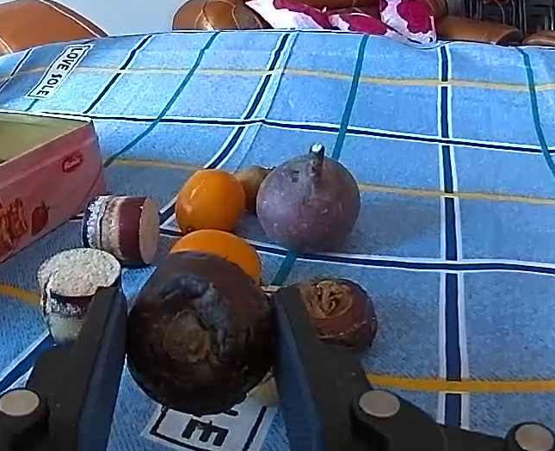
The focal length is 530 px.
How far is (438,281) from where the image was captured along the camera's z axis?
231mm

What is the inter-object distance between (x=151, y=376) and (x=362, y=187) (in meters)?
0.232

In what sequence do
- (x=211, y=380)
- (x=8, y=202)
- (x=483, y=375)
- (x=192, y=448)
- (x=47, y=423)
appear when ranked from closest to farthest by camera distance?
(x=47, y=423)
(x=211, y=380)
(x=192, y=448)
(x=483, y=375)
(x=8, y=202)

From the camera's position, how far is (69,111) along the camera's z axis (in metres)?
0.458

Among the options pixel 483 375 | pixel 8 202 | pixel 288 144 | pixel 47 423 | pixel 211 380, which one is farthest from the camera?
pixel 288 144

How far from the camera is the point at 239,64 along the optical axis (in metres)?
0.477

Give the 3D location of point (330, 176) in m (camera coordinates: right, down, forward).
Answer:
(0.025, -0.022, 0.242)

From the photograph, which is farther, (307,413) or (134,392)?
(134,392)

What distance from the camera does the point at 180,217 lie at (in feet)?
0.863

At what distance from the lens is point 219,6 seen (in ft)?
7.946

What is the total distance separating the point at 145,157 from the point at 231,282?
0.898ft

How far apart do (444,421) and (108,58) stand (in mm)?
486

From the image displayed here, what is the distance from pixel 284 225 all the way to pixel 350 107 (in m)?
0.201

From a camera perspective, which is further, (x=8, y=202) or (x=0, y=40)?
(x=0, y=40)

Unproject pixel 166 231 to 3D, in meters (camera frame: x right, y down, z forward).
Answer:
(-0.059, 0.003, 0.278)

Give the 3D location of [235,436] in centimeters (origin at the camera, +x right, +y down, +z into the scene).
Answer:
(-1.1, 6.8, 16.0)

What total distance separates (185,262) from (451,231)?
19.0cm

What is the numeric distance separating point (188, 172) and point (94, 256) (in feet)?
0.484

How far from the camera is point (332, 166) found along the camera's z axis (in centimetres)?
24.6

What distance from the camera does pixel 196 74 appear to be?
47.4 cm

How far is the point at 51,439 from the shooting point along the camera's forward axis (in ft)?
0.236

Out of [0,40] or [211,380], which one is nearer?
[211,380]

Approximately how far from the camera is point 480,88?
1.355 ft
